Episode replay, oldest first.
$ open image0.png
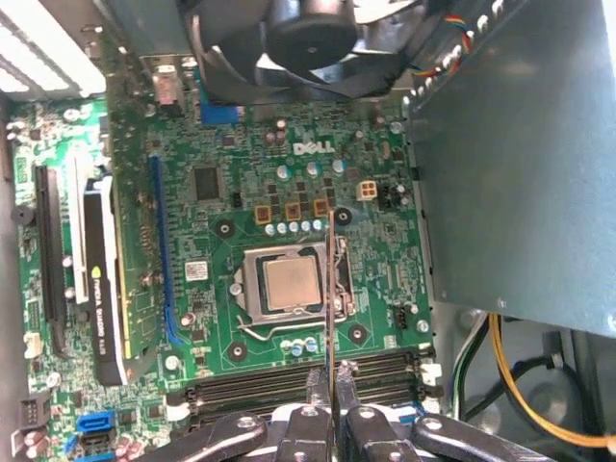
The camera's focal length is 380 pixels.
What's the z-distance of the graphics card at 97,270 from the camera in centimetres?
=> 15.9cm
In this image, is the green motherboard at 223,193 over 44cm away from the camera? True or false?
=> false
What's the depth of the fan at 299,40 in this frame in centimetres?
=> 14.3cm
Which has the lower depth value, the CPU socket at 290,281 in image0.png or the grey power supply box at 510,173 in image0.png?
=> the grey power supply box
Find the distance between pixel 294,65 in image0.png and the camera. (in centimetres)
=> 16.1cm
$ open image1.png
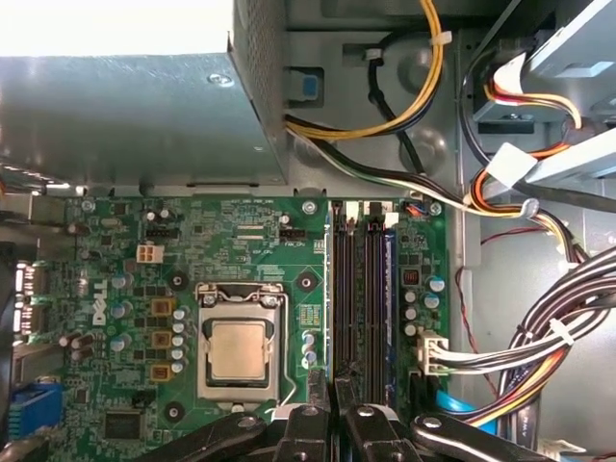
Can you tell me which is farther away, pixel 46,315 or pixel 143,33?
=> pixel 46,315
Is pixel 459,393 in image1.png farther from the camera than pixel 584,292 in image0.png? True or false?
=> true
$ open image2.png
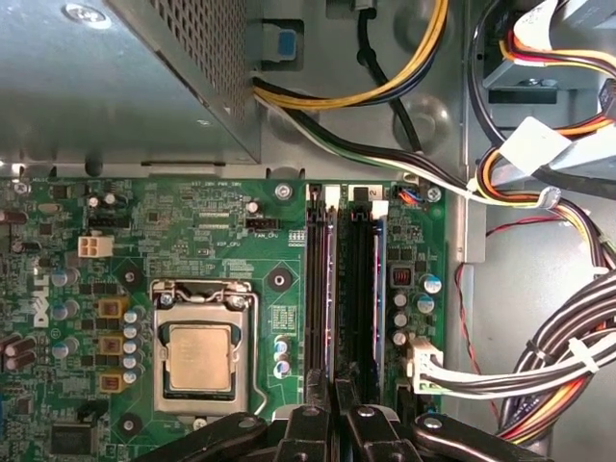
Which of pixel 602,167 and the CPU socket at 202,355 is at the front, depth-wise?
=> pixel 602,167
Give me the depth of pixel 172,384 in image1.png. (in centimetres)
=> 21.8cm
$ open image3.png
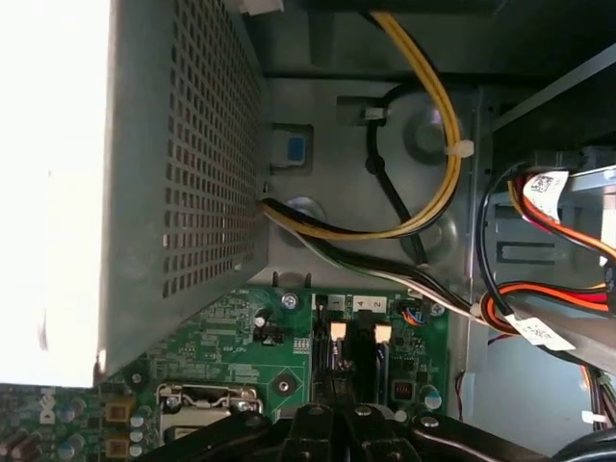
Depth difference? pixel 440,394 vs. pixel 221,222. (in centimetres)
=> 8.1cm
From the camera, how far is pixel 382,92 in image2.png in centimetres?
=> 14.7cm
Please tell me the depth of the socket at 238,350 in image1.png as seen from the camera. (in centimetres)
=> 21.3cm
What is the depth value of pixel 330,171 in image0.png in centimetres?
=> 24.8cm
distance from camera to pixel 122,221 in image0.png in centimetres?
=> 16.4cm
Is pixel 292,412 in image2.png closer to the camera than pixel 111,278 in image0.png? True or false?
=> true
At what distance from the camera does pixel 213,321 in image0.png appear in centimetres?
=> 23.1cm
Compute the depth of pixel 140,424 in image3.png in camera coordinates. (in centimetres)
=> 18.8cm
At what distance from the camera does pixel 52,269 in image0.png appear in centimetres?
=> 21.1cm
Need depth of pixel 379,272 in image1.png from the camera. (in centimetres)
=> 20.7cm
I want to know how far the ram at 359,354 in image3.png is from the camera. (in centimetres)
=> 18.2cm
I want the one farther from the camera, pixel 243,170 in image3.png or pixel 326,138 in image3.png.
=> pixel 326,138 in image3.png
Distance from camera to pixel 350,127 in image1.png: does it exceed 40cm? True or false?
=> false
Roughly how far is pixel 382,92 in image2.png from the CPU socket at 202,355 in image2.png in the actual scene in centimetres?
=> 14.3cm
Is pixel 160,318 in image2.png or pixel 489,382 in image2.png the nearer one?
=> pixel 489,382 in image2.png
